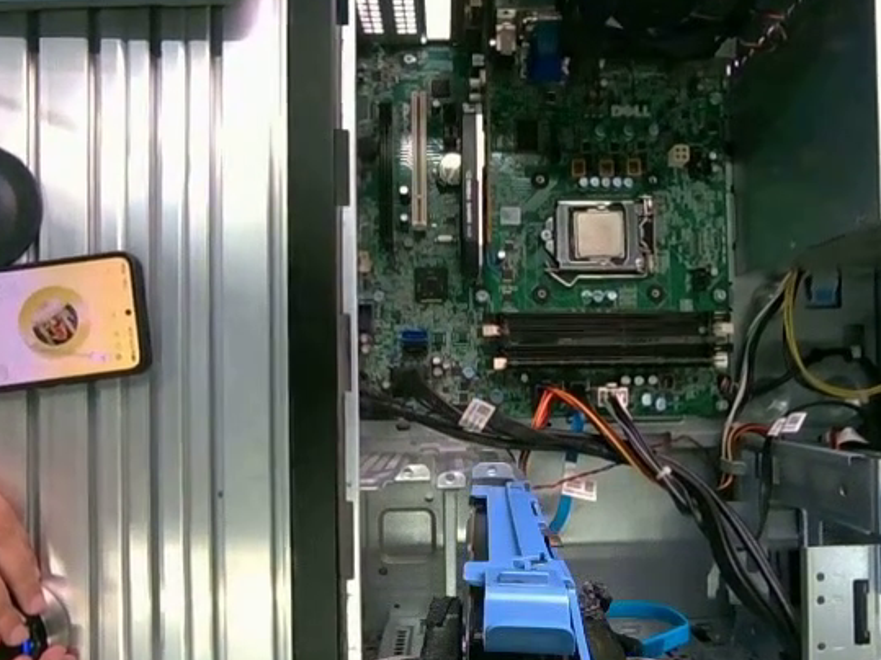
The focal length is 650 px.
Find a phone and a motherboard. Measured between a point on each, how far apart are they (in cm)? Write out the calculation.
Phone: pixel (56, 322), depth ≈ 40.9 cm
Motherboard: pixel (546, 218), depth ≈ 42.0 cm
Difference in the image plane ≈ 32.0 cm
Depth difference = 42.0 - 40.9 = 1.1 cm
Total distance = sqrt(difference in the image plane^2 + depth difference^2) = sqrt(32.0^2 + 1.1^2) = 32.0 cm
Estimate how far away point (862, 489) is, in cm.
29.3
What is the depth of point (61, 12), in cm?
42.4
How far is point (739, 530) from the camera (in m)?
0.344
